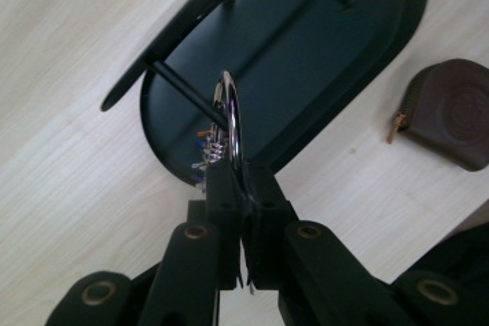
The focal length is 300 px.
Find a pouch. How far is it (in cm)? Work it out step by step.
Location: (452, 112)
Opposite edges: (439, 151), (471, 61)
Size in pixels = √((471 − 439)² + (151 − 61)²) = 96 px
True size ≈ 8.6 cm
Depth = focal length × true size / size in pixels = 300 × 8.6 / 96 = 26.9 cm
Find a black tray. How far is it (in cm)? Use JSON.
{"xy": [330, 62], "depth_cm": 28.9}
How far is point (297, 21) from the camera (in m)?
0.280
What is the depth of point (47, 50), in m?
0.268
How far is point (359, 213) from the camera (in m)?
0.320
